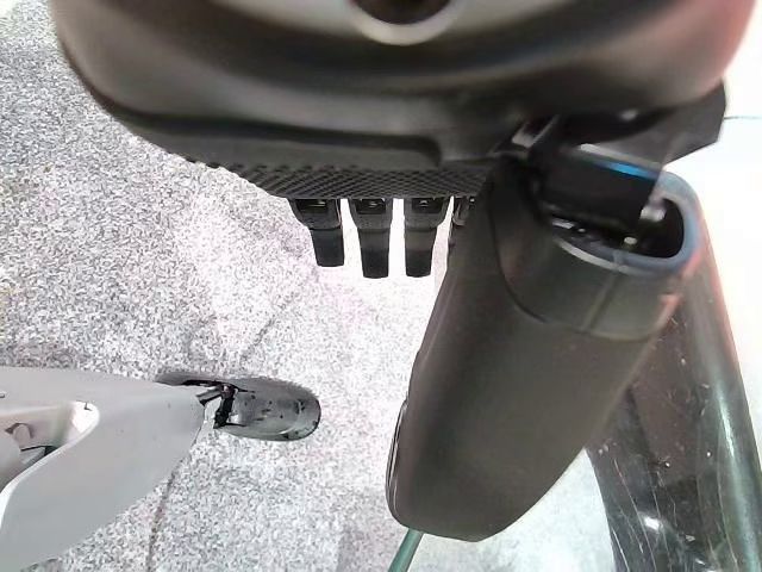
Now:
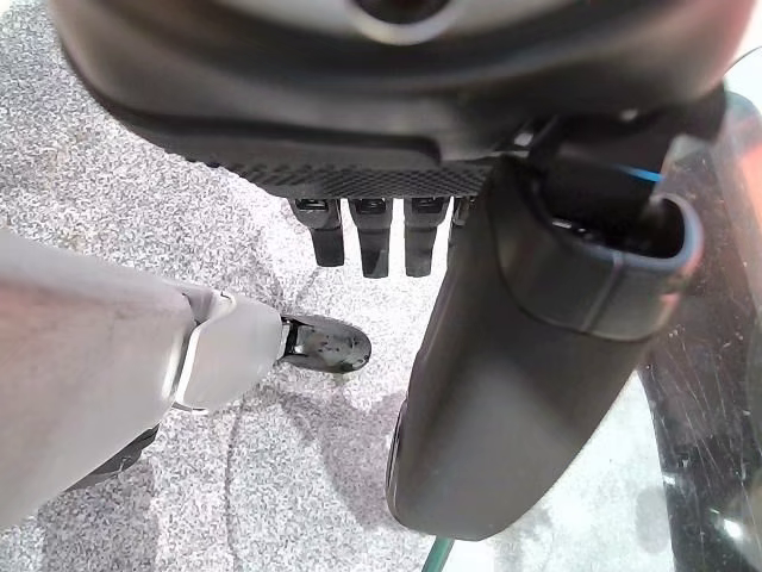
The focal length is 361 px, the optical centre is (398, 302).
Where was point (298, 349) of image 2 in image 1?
[234, 419]
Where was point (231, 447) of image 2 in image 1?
[155, 531]
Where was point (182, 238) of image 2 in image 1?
[117, 296]
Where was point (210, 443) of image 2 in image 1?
[130, 527]
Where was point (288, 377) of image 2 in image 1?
[225, 447]
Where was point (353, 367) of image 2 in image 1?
[299, 435]
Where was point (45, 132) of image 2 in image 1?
out of view
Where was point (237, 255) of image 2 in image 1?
[177, 313]
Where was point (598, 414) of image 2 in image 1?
on the gripper
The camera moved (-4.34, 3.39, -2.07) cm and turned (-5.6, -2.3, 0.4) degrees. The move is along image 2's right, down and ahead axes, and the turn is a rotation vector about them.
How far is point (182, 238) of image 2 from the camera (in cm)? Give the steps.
Match in image 1: (117, 296)
Lens distortion: small
Without the rotation = (117, 296) rotated by (5.6, 2.3, -0.4) degrees = (138, 263)
Shift in x = 138 - 182 = -44 px
Pixels from centre = 138 - 398 = -260 px
Depth = (focal length · move right - pixels from centre · move ahead) / shift = (361 · (-4.34) - (-260) · (-2.07)) / (-44) = (-1566.74 - 538.2) / (-44) = -2104.94 / (-44) = 47.8 cm
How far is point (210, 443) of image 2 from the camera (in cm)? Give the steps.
Match in image 1: (130, 527)
Lens distortion: small
Without the rotation = (130, 527) rotated by (5.6, 2.3, -0.4) degrees = (166, 477)
Shift in x = 166 - 210 = -44 px
Pixels from centre = 166 - 398 = -232 px
Depth = (focal length · move right - pixels from centre · move ahead) / shift = (361 · (-4.34) - (-232) · (-2.07)) / (-44) = (-1566.74 - 480.24) / (-44) = -2046.98 / (-44) = 46.5 cm
